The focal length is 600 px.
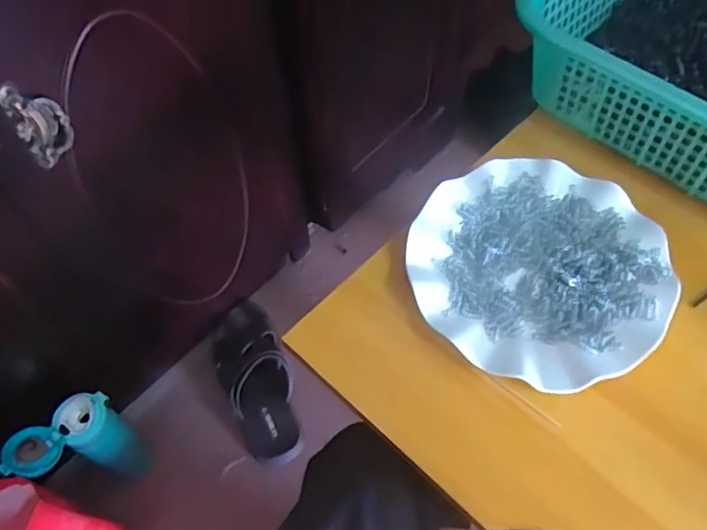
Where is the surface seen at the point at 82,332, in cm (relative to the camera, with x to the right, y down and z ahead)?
(-34.5, 8.5, 75.5)

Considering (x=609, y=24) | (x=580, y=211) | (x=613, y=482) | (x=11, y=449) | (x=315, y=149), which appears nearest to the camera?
(x=613, y=482)

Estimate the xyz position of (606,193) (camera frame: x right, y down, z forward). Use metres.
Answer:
(0.196, -0.056, 0.472)

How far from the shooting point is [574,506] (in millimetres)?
379

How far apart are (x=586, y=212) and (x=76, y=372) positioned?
0.64m

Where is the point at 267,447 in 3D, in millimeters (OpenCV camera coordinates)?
(-125, 266, 872)

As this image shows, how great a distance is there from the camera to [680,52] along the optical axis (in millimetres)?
538

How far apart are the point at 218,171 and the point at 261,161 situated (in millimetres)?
58

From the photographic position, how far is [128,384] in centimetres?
85.6

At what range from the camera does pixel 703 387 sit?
415mm

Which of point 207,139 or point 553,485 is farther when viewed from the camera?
point 207,139

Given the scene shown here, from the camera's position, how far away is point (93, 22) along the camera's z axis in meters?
0.49

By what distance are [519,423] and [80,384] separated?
23.81 inches

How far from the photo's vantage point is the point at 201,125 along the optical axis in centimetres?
69.7

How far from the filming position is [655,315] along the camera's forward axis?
0.42 meters

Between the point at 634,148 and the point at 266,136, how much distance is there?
0.44 m

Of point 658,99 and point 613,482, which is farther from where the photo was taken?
point 658,99

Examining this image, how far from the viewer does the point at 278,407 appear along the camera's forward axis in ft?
2.89

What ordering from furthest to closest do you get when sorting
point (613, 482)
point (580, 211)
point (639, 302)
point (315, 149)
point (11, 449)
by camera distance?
point (315, 149) → point (11, 449) → point (580, 211) → point (639, 302) → point (613, 482)

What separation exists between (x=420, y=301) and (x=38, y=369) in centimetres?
52.3

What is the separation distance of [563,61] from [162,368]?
0.69 m

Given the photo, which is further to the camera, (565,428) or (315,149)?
(315,149)

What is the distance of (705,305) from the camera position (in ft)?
1.45
